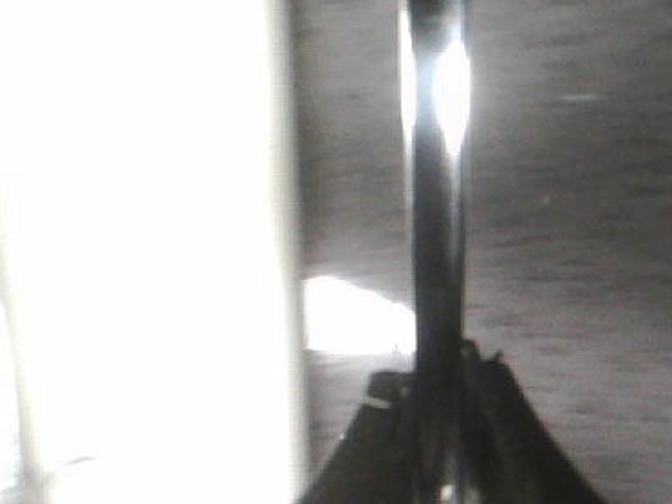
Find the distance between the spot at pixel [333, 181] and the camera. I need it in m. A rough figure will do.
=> Around 0.20 m
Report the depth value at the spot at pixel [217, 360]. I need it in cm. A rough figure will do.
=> Around 21 cm
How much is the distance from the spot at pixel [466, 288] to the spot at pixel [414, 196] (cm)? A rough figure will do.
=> Around 10 cm
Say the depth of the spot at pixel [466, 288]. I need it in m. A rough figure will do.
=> Around 0.20 m
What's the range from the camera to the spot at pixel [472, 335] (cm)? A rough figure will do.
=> Around 20 cm
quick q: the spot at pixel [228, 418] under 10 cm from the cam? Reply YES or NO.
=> NO
